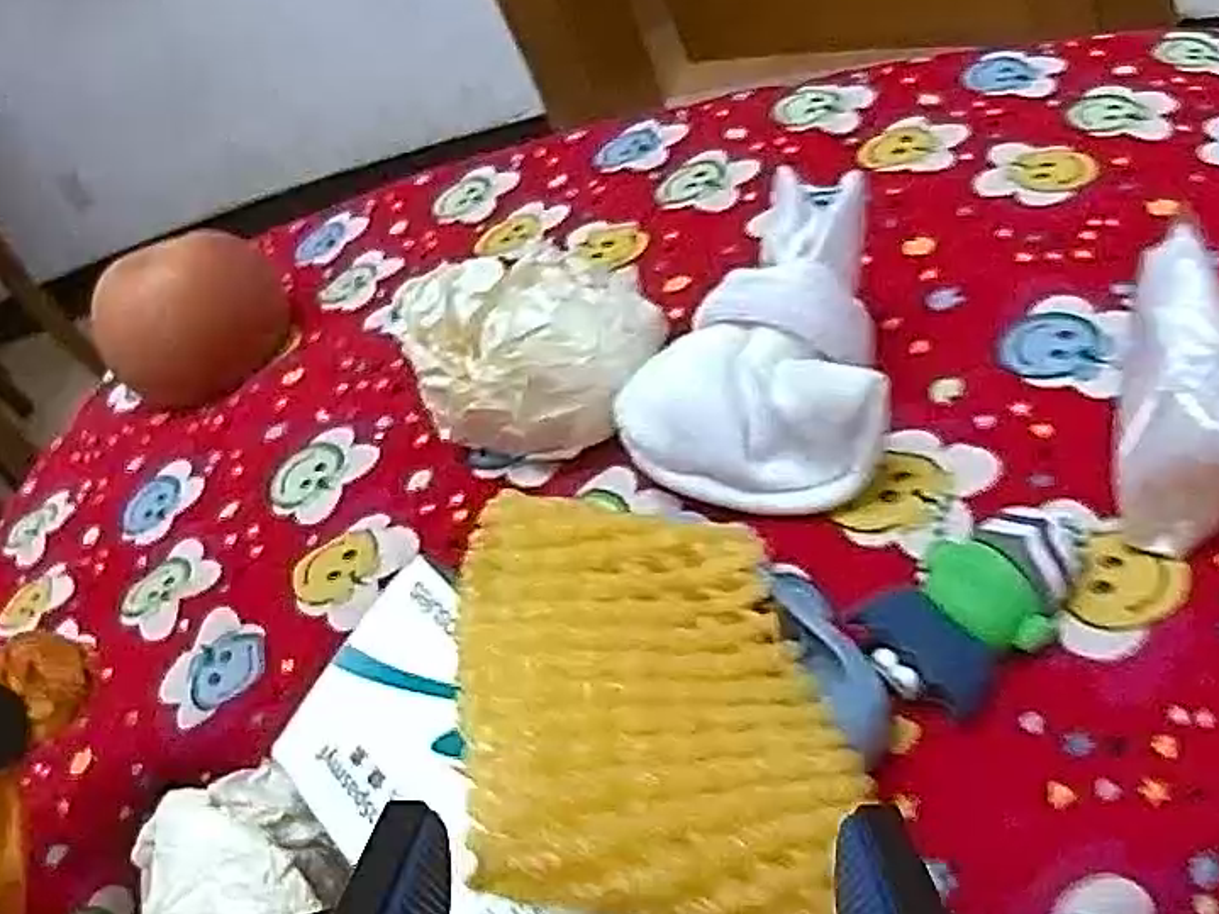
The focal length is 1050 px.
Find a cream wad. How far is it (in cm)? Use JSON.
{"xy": [533, 350], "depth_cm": 24.2}
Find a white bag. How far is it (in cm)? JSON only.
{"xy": [1185, 401], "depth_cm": 17.0}
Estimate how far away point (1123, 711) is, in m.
0.17
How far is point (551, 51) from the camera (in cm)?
149.7
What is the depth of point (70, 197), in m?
1.89
